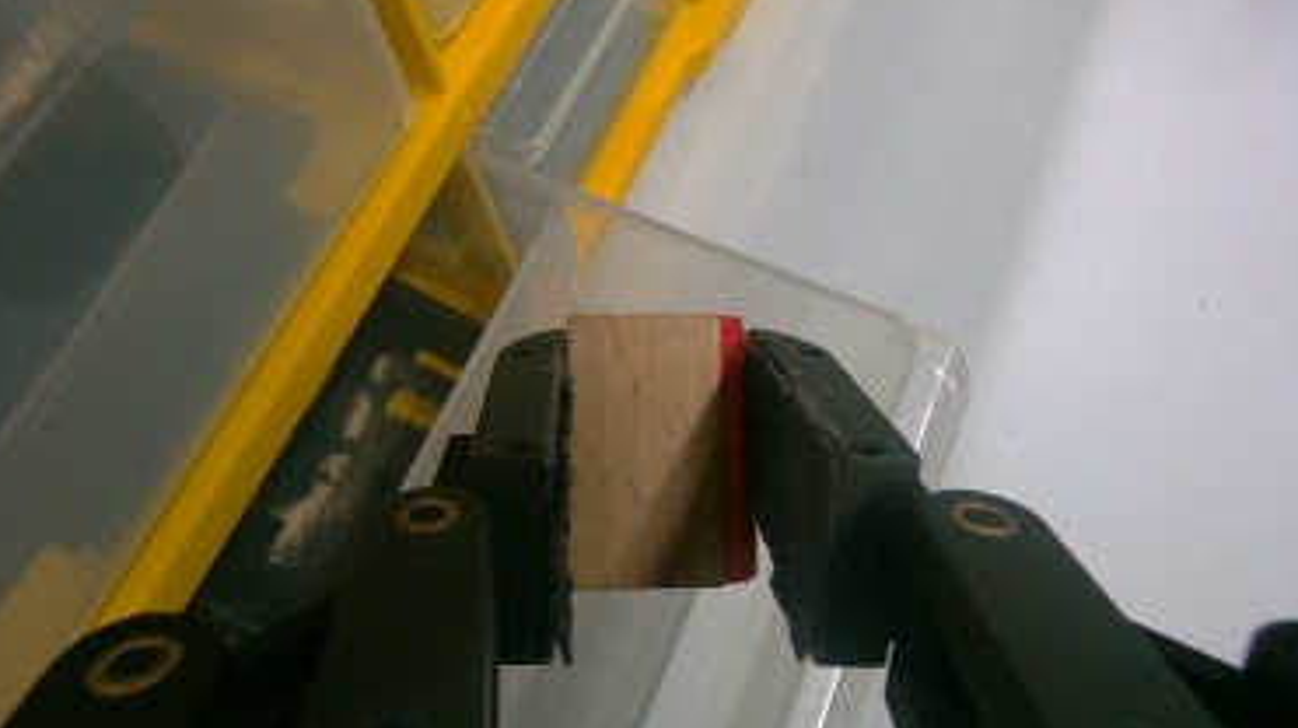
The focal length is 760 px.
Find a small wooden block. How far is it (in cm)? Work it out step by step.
Position in the image: (659, 526)
Opposite edges: (661, 316), (661, 586)
Size in pixels = 586 - 316 = 270 px
True size ≈ 3.2 cm
Depth = focal length * true size / size in pixels = 760 * 3.2 / 270 = 9.0 cm
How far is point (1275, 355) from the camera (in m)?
0.224
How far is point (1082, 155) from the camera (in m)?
0.251
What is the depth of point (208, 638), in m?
0.060
